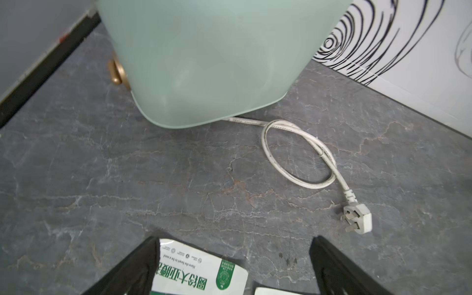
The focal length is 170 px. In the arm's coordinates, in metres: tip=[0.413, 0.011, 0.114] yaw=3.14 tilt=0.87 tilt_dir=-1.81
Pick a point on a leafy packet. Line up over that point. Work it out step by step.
Leafy packet: pixel (199, 270)
Where the gripper would land: (209, 230)
Gap right in the picture ≈ -0.010 m
Gap up in the picture ≈ -0.037 m
Picture right, in the arm's axes = (cos(yaw), sin(yaw)) = (cos(3.14), sin(3.14)) = (-1.000, 0.002)
Picture up, in the arm's axes = (-sin(yaw), cos(yaw)) = (-0.002, -1.000)
Move = gap right × picture right + gap up × picture up = -0.010 × (-1.000, 0.002) + (-0.037) × (-0.002, -1.000) = (0.010, 0.037) m
New position = tip + move = (0.413, 0.011) + (0.010, 0.037) = (0.423, 0.048) m
Length of the move = √(0.010² + 0.037²) = 0.038 m
Lined up already (within 0.02 m)? 0.038 ≥ 0.02, so no
